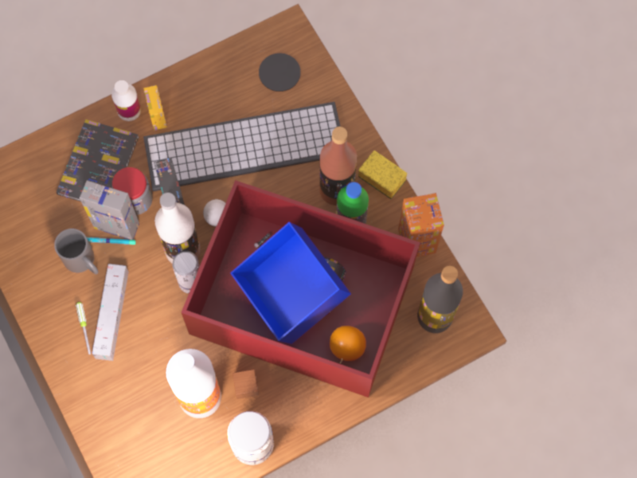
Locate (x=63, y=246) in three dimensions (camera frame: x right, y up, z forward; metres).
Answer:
(-0.544, -0.016, 2.659)

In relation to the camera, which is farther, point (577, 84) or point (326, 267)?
point (577, 84)

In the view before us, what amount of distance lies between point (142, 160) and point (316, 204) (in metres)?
0.40

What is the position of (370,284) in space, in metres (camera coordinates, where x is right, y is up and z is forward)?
(0.111, -0.098, 2.665)

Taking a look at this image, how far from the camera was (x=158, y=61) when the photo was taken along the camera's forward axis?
3.69 m

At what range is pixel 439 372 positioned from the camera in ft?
8.55

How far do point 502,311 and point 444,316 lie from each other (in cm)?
96.4

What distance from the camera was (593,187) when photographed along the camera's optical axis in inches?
140.24

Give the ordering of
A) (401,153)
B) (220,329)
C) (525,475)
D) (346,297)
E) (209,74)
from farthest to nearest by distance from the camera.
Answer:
(401,153) → (525,475) → (209,74) → (346,297) → (220,329)

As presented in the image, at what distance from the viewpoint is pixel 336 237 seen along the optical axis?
2645mm

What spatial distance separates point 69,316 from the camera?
264.2 cm

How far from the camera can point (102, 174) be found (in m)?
2.73

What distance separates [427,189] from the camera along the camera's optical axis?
3558 mm

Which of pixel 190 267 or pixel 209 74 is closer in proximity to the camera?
pixel 190 267

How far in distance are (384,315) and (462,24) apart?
1383 millimetres

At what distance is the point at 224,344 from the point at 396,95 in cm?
130.6

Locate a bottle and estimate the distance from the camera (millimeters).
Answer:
[353,202], 2555 millimeters

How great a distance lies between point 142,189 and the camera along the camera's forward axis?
263.0 centimetres

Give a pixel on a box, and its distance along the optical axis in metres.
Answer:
[422, 222], 2.520 metres
